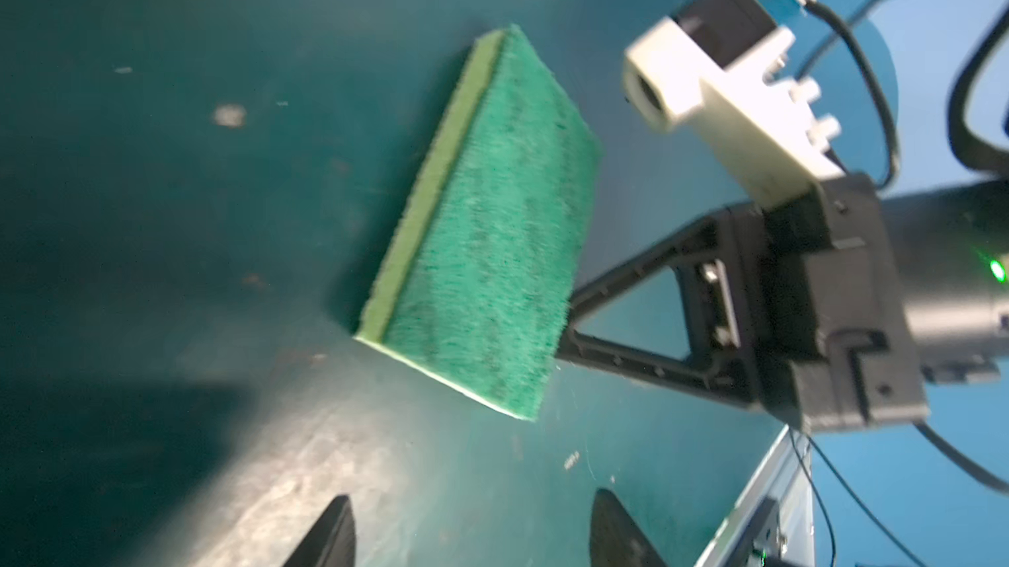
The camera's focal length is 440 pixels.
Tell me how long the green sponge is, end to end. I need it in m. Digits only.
0.110
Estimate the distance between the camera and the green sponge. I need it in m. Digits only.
0.139
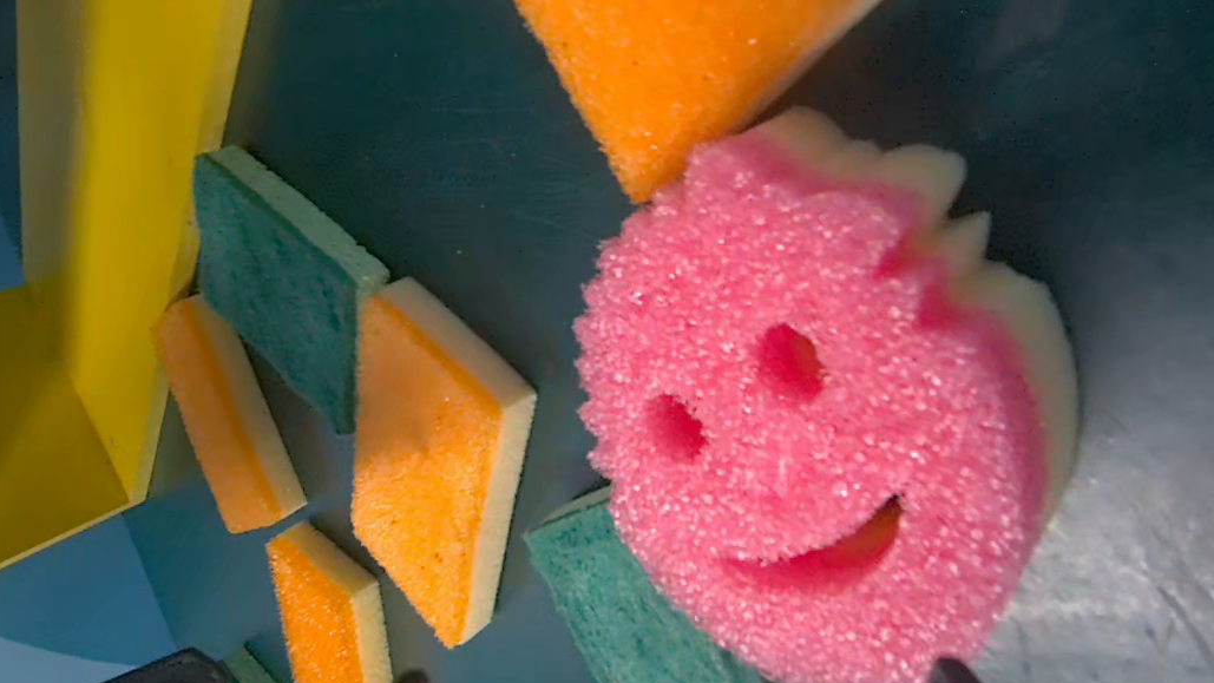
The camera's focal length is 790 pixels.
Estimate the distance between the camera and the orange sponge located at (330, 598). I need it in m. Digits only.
0.374
